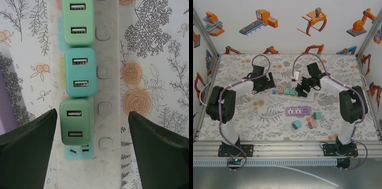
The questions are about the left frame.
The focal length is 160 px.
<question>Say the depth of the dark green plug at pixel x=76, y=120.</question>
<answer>~12.8cm</answer>
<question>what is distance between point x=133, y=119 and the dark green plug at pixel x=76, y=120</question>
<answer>~4.8cm</answer>
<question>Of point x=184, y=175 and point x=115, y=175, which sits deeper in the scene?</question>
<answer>point x=115, y=175</answer>
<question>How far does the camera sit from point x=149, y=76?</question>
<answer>~20.5cm</answer>
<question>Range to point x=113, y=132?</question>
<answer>~18.0cm</answer>
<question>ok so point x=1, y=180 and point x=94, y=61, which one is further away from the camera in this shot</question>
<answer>point x=94, y=61</answer>
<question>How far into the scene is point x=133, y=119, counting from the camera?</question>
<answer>~12.9cm</answer>
